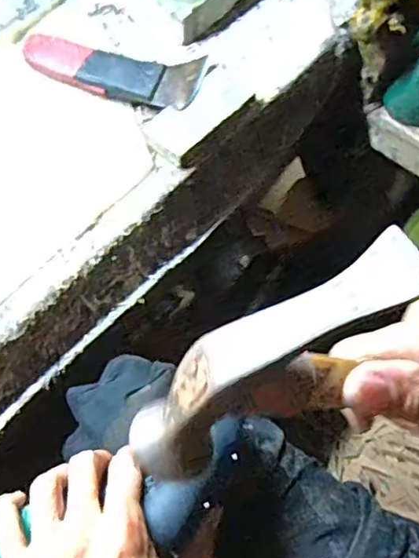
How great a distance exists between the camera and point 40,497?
0.35 metres

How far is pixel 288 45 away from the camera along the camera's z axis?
23.48 inches

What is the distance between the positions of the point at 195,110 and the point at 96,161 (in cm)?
10.3

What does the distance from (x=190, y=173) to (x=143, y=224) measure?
6.5 centimetres

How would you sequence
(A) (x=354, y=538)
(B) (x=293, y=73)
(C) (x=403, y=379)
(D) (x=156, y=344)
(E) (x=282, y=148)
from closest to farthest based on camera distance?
1. (C) (x=403, y=379)
2. (A) (x=354, y=538)
3. (B) (x=293, y=73)
4. (E) (x=282, y=148)
5. (D) (x=156, y=344)

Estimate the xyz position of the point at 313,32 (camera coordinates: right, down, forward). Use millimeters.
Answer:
(107, -255, 605)

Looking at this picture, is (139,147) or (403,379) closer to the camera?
(403,379)

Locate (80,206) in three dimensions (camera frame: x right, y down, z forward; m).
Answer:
(-0.115, -0.065, 0.512)

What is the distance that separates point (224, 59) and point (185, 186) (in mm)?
147

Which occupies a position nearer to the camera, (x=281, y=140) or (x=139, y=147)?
(x=139, y=147)

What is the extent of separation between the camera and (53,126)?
54.9 cm

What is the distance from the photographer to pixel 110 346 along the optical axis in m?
0.97

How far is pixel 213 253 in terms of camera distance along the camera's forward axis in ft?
3.59

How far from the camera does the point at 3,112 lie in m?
0.56

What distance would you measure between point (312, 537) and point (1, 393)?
27.4 centimetres

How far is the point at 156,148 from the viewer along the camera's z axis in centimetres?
52.5

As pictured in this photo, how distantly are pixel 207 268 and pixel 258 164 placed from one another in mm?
483

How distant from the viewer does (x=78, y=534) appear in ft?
1.05

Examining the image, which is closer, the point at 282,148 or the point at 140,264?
the point at 140,264

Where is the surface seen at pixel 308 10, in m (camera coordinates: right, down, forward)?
(0.105, -0.285, 0.620)

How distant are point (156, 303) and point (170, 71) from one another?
1.738ft

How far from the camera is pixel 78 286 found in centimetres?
48.9

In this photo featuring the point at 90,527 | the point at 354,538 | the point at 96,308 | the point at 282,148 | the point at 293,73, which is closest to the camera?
the point at 90,527
